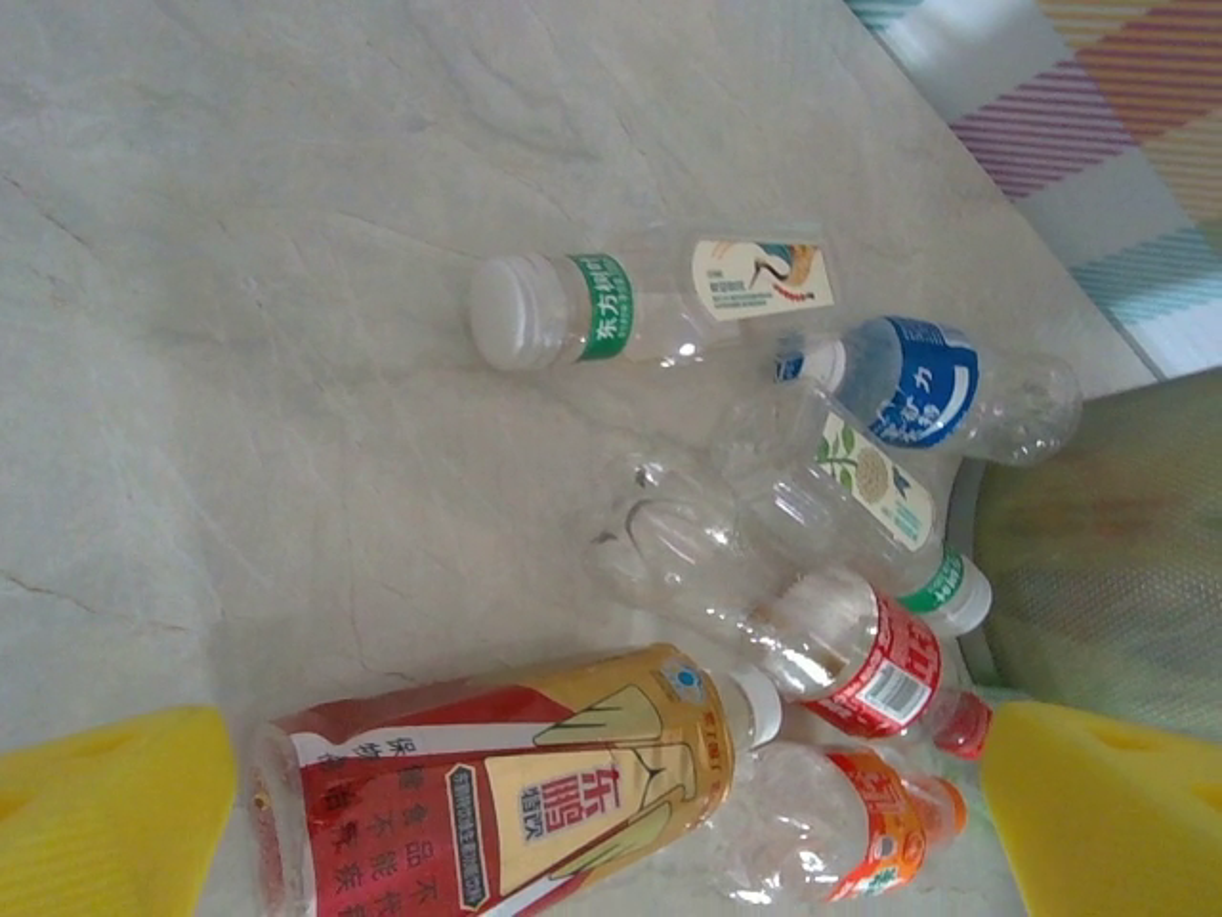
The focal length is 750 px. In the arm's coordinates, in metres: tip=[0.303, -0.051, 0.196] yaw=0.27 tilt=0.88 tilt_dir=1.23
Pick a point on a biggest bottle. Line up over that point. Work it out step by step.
Biggest bottle: at (518, 784)
Going straight down, the gripper lands at: (278, 680)
Error right in the image ≈ 0.049 m
Error up in the image ≈ -0.026 m
Image right, in the arm's axes = (cos(yaw), sin(yaw)) = (cos(0.27), sin(0.27)) = (0.964, 0.267)
Image up, in the arm's axes = (-sin(yaw), cos(yaw)) = (-0.267, 0.964)
Move = error right × image right + error up × image up = 0.049 × (0.964, 0.267) + (-0.026) × (-0.267, 0.964) = (0.054, -0.012) m
Target = tip + move = (0.303, -0.051) + (0.054, -0.012) = (0.357, -0.063) m
Distance to move = √(0.054² + (-0.012)²) = 0.055 m
Lined up to begin with (within 0.02 m)? 0.055 ≥ 0.02, so no
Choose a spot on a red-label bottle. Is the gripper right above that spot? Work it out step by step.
Red-label bottle: at (869, 660)
Going straight down, the gripper lands at: (278, 680)
Error right in the image ≈ 0.208 m
Error up in the image ≈ 0.004 m
Image right, in the arm's axes = (cos(yaw), sin(yaw)) = (cos(0.27), sin(0.27)) = (0.964, 0.267)
Image up, in the arm's axes = (-sin(yaw), cos(yaw)) = (-0.267, 0.964)
Move = error right × image right + error up × image up = 0.208 × (0.964, 0.267) + 0.004 × (-0.267, 0.964) = (0.199, 0.059) m
Target = tip + move = (0.303, -0.051) + (0.199, 0.059) = (0.502, 0.008) m
Distance to move = √(0.199² + 0.059²) = 0.208 m
Lined up (within 0.02 m)? 0.208 ≥ 0.02, so no
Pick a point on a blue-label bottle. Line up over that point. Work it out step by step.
Blue-label bottle: at (917, 383)
Going straight down, the gripper lands at: (278, 680)
Error right in the image ≈ 0.260 m
Error up in the image ≈ 0.129 m
Image right, in the arm's axes = (cos(yaw), sin(yaw)) = (cos(0.27), sin(0.27)) = (0.964, 0.267)
Image up, in the arm's axes = (-sin(yaw), cos(yaw)) = (-0.267, 0.964)
Move = error right × image right + error up × image up = 0.260 × (0.964, 0.267) + 0.129 × (-0.267, 0.964) = (0.216, 0.194) m
Target = tip + move = (0.303, -0.051) + (0.216, 0.194) = (0.519, 0.143) m
Distance to move = √(0.216² + 0.194²) = 0.290 m
Lined up to begin with (within 0.02 m)? 0.290 ≥ 0.02, so no
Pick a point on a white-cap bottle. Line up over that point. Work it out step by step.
White-cap bottle: at (594, 308)
Going straight down, the gripper lands at: (278, 680)
Error right in the image ≈ 0.082 m
Error up in the image ≈ 0.126 m
Image right, in the arm's axes = (cos(yaw), sin(yaw)) = (cos(0.27), sin(0.27)) = (0.964, 0.267)
Image up, in the arm's axes = (-sin(yaw), cos(yaw)) = (-0.267, 0.964)
Move = error right × image right + error up × image up = 0.082 × (0.964, 0.267) + 0.126 × (-0.267, 0.964) = (0.045, 0.143) m
Target = tip + move = (0.303, -0.051) + (0.045, 0.143) = (0.348, 0.092) m
Distance to move = √(0.045² + 0.143²) = 0.150 m
Lined up to begin with (within 0.02 m)? 0.150 ≥ 0.02, so no
